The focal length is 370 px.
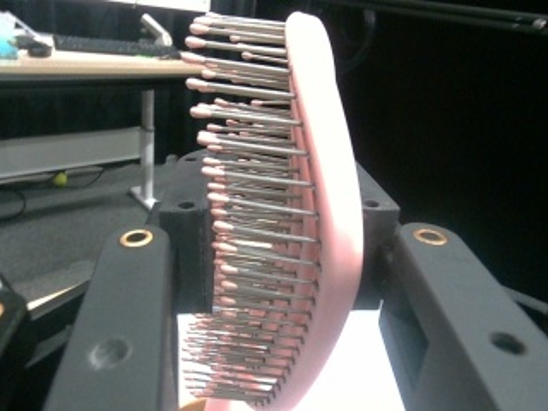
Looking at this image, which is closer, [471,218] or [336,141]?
[336,141]

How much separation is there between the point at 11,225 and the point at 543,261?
1.873 m

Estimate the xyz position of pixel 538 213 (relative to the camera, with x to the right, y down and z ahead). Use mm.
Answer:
(661, 19, 981)

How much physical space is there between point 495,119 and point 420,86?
0.234 m

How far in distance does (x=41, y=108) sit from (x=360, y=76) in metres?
1.321

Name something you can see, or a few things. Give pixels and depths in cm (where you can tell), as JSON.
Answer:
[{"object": "keyboard", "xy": [98, 47], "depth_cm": 124.2}, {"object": "bristles", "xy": [250, 213]}]

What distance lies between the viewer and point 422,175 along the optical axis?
119.2cm

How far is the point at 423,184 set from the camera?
1.195 metres

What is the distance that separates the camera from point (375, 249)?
3.44 inches

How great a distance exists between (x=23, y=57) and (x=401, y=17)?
112.0 centimetres

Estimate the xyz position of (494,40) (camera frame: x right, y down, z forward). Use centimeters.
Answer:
(55.7, -42.1, 98.5)

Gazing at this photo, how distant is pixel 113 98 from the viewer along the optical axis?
1727mm

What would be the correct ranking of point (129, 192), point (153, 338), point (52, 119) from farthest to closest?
point (129, 192), point (52, 119), point (153, 338)

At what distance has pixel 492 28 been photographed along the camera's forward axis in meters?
0.977

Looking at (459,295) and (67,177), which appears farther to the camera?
(67,177)

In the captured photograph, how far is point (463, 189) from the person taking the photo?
1.107 m

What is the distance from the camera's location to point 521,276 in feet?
3.412

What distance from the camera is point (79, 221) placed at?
160.6 centimetres
